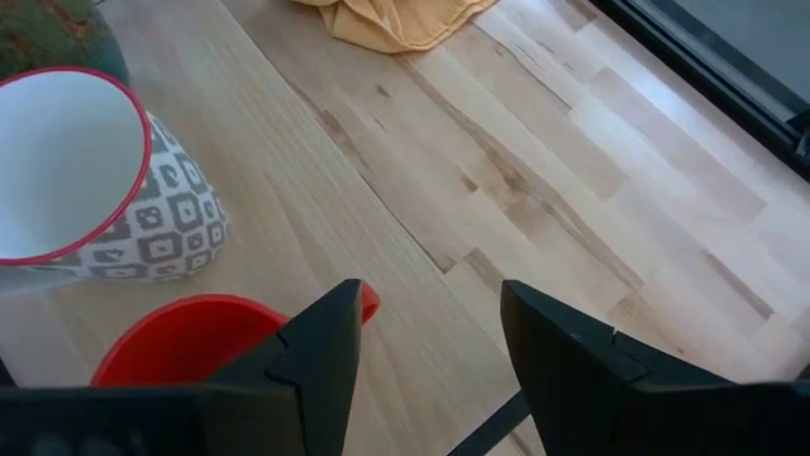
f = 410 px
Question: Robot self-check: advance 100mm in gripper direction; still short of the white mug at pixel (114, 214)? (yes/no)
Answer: No

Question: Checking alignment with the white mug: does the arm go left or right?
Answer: Left

